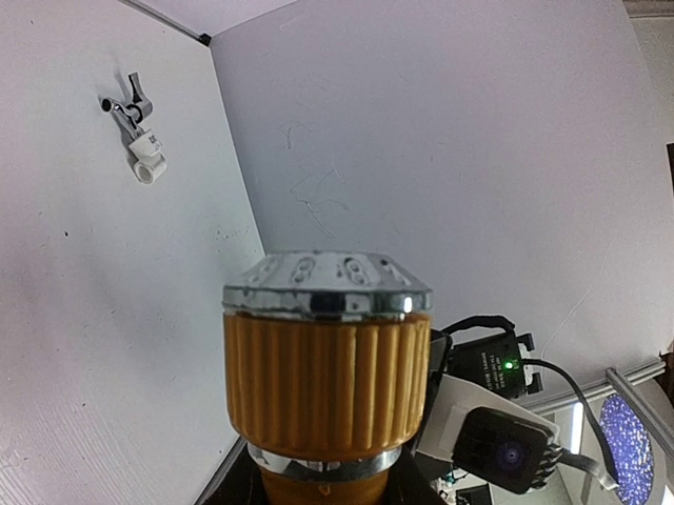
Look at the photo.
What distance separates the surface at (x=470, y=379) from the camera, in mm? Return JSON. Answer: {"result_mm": 240}
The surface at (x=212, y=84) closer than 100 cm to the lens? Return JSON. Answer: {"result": true}
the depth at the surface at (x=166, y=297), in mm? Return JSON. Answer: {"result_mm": 423}
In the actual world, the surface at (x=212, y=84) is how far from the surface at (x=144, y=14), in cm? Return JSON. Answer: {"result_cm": 22.5}
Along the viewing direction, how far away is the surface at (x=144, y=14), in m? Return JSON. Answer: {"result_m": 0.465}
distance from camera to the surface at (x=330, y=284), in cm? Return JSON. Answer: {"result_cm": 5.9}
